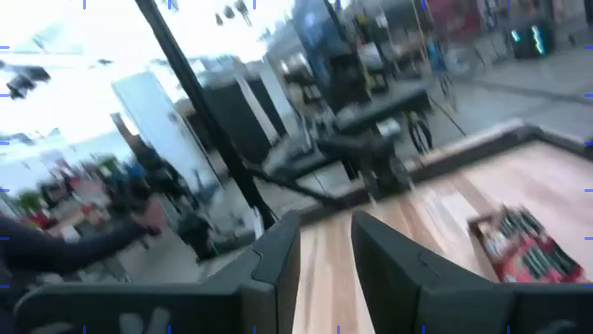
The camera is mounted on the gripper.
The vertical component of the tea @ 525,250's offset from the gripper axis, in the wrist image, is 6.8 inches down.
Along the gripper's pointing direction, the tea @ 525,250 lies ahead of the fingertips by 8.8 inches.
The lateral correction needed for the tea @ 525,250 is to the right.
